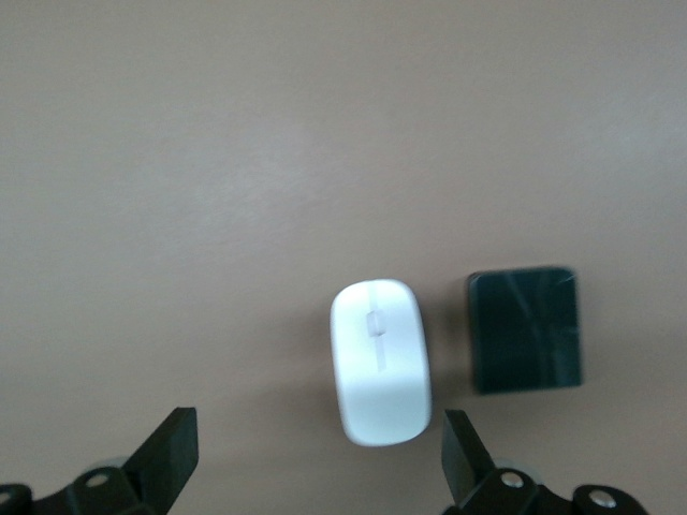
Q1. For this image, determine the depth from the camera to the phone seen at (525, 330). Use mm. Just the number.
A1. 280

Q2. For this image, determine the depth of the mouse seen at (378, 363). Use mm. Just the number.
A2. 274

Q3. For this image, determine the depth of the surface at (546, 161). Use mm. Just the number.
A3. 294

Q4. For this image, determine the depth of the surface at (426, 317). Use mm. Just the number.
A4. 295

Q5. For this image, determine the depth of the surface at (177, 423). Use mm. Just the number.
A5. 136

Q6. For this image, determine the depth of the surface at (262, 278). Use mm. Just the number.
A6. 290

